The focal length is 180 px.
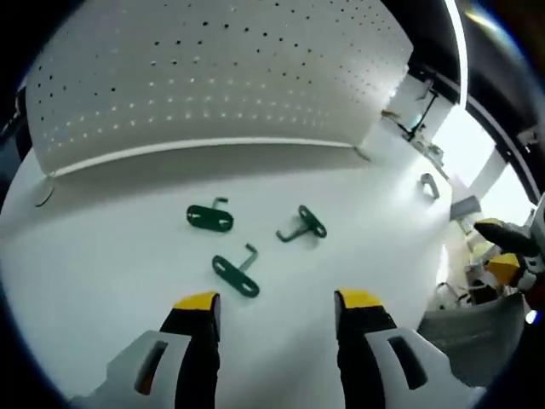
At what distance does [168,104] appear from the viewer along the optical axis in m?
0.171

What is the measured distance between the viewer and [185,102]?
0.600ft

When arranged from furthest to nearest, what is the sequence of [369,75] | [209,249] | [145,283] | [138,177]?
1. [369,75]
2. [138,177]
3. [209,249]
4. [145,283]

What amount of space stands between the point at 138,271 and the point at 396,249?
326 mm

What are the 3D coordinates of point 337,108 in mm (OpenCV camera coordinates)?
(127, -203, 313)

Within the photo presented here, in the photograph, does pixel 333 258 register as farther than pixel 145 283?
Yes

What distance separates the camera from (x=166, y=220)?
15.3 cm

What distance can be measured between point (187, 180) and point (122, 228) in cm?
9.6

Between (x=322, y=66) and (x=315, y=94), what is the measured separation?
0.056 m

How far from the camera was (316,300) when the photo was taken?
14.9 centimetres

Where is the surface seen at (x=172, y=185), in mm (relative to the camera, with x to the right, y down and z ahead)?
(-117, -26, 182)

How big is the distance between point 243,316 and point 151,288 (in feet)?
0.255

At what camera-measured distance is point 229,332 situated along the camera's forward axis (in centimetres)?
11.0

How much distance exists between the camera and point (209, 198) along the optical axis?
7.38 inches

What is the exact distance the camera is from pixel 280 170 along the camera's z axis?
10.29 inches

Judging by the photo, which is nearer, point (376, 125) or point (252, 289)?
point (252, 289)

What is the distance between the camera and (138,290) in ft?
0.338

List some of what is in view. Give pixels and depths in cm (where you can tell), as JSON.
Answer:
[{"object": "white perforated mounting plate", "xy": [213, 77], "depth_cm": 17.4}, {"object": "grey metal hook", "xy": [433, 188]}]
